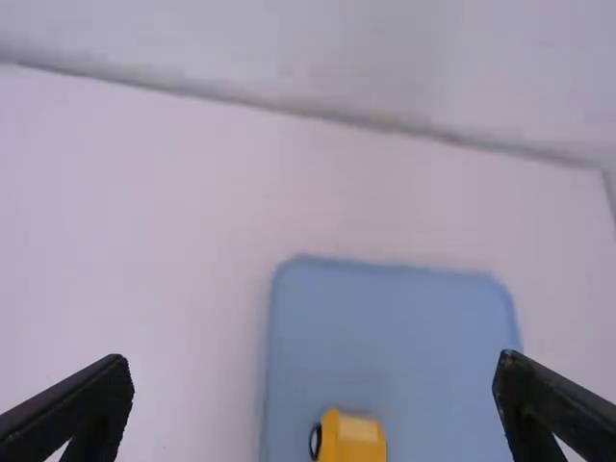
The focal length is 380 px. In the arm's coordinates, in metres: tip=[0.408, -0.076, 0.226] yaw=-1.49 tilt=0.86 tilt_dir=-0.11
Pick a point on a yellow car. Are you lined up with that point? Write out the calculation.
Yellow car: at (343, 437)
Spot straight below the gripper: (248, 385)
Error right in the image ≈ 0.073 m
Error up in the image ≈ -0.039 m
Image right, in the arm's axes = (cos(yaw), sin(yaw)) = (cos(-1.49), sin(-1.49)) = (0.081, -0.997)
Image up, in the arm's axes = (-sin(yaw), cos(yaw)) = (0.997, 0.081)
Move = error right × image right + error up × image up = 0.073 × (0.081, -0.997) + (-0.039) × (0.997, 0.081) = (-0.033, -0.076) m
Goal = tip + move = (0.408, -0.076) + (-0.033, -0.076) = (0.375, -0.152) m
Distance to move = √((-0.033)² + (-0.076)²) = 0.083 m
Lined up (within 0.02 m)? 0.083 ≥ 0.02, so no
